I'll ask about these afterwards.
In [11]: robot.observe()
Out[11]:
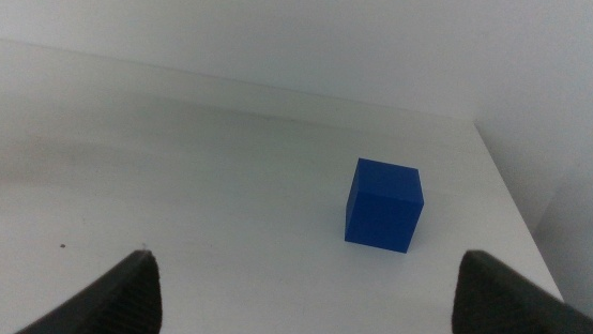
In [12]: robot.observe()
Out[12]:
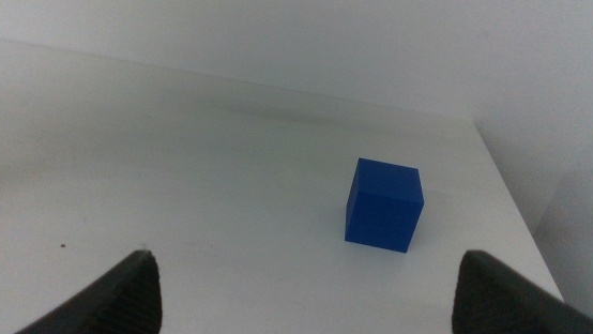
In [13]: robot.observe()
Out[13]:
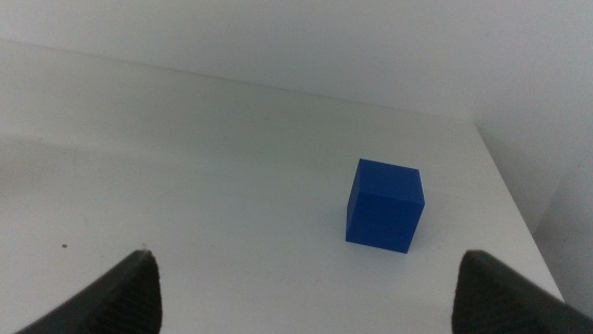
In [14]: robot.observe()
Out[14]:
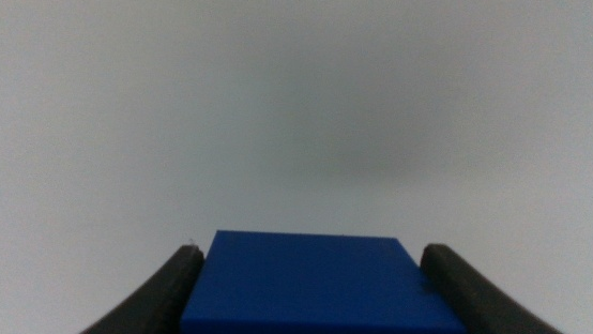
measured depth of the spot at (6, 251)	17.6 cm.
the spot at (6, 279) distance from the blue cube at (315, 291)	13.5 cm.
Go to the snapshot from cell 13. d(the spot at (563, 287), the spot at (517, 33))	32.0 cm.
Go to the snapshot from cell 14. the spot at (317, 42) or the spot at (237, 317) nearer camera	The spot at (237, 317).
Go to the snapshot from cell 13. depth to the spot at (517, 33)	57.3 cm.
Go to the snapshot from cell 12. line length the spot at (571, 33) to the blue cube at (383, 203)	37.1 cm.
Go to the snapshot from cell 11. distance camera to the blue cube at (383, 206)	36.4 cm.
